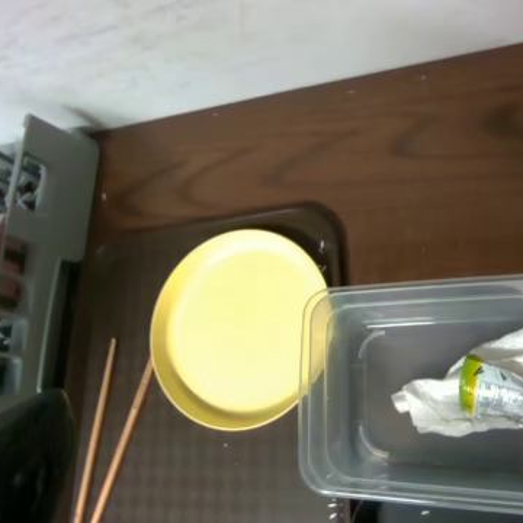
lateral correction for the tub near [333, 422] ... 22 millimetres right
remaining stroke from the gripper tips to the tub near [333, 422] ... 177 millimetres
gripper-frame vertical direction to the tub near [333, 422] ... down
